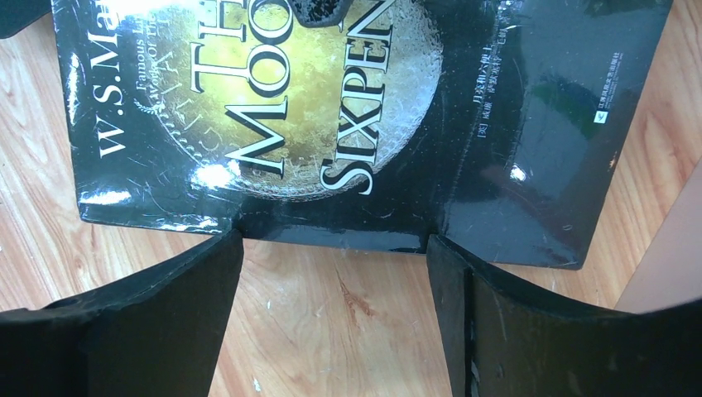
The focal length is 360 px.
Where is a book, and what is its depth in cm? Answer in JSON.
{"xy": [381, 130], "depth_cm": 13.1}
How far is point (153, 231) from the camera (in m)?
0.177
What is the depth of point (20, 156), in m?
0.174
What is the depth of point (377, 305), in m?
0.177
